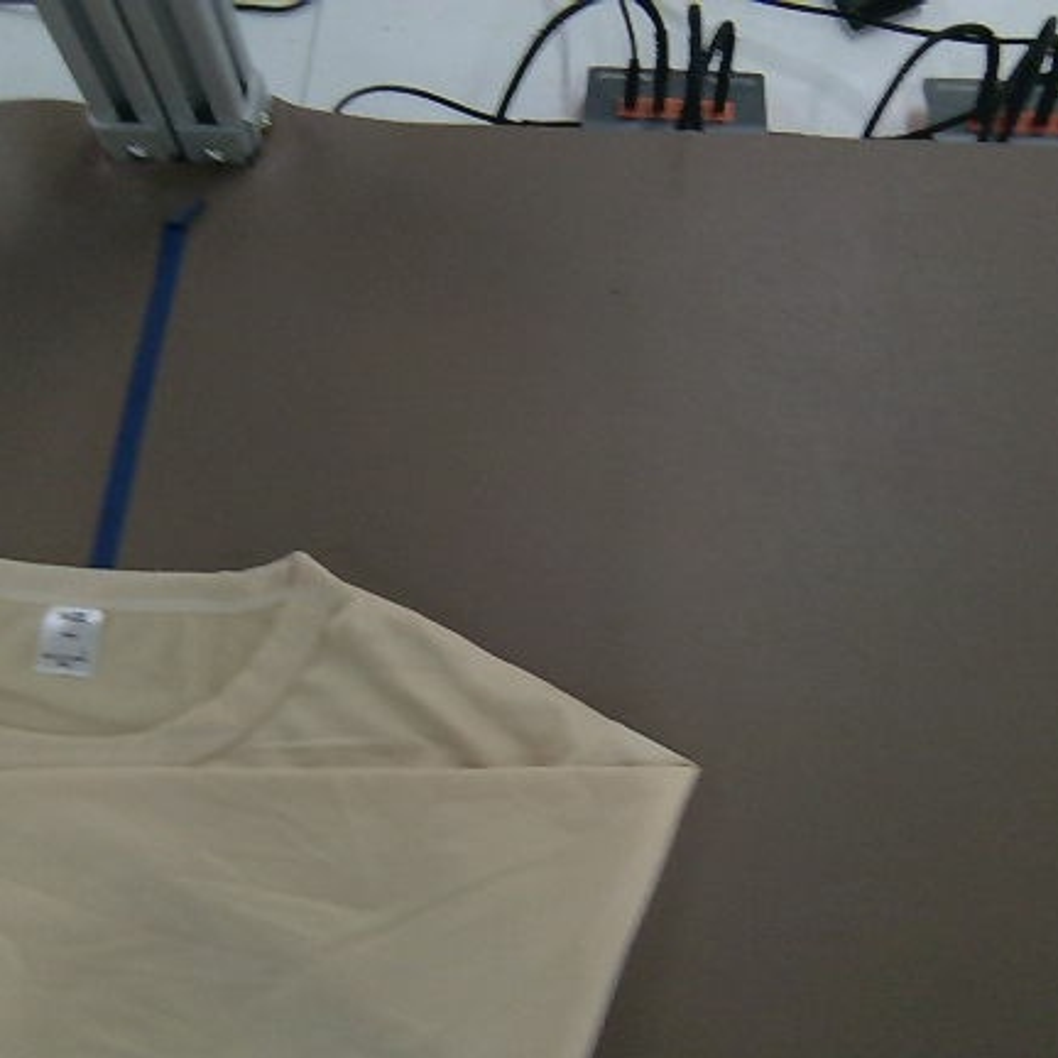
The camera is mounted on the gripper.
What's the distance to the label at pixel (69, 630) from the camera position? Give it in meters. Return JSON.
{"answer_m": 0.420}
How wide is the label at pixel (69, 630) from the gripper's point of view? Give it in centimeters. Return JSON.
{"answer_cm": 2.3}
